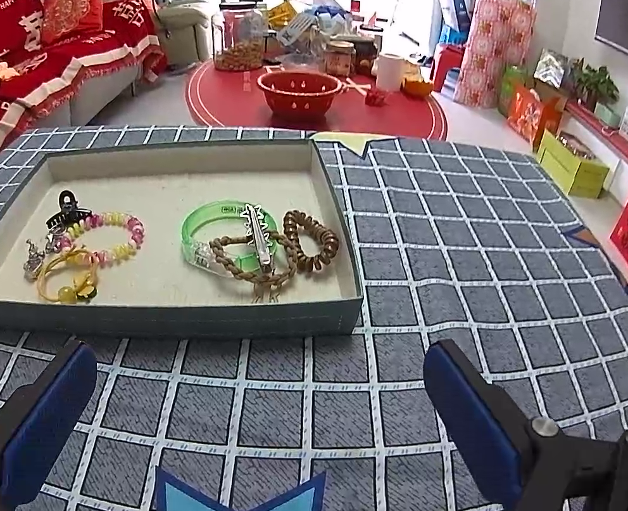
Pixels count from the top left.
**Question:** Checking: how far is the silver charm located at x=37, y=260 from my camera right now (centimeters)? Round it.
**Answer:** 25 centimetres

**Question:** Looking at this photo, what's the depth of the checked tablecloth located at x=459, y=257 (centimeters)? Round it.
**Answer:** 32 centimetres

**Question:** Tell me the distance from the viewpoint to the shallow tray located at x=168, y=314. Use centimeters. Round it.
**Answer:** 21 centimetres

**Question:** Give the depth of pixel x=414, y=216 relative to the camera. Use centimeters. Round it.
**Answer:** 36 centimetres

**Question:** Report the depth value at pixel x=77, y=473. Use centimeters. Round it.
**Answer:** 16 centimetres

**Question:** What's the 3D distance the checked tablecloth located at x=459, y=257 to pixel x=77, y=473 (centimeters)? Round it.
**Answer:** 32 centimetres

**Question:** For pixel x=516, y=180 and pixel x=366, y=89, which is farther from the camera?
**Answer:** pixel x=366, y=89

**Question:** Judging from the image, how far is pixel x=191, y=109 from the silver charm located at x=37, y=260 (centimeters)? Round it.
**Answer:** 66 centimetres

